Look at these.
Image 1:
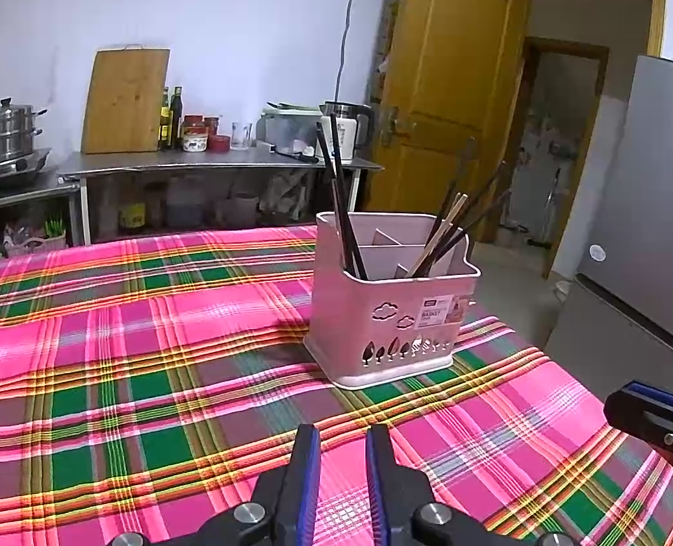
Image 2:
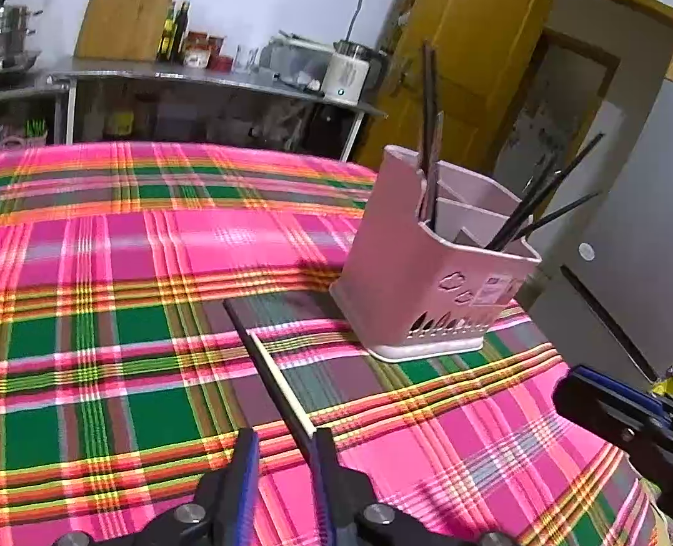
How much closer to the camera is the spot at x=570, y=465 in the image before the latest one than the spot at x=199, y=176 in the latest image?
161 mm.
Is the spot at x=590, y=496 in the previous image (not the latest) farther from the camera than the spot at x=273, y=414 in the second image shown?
Yep.
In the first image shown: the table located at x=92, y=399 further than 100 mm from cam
Yep.
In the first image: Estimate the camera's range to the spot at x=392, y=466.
89 mm.
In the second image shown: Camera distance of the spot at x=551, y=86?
3036 mm.
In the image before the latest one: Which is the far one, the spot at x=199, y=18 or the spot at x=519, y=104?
The spot at x=519, y=104.
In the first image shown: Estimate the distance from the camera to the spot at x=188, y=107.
1526 mm.
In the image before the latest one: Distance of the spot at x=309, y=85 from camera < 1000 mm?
Nope.
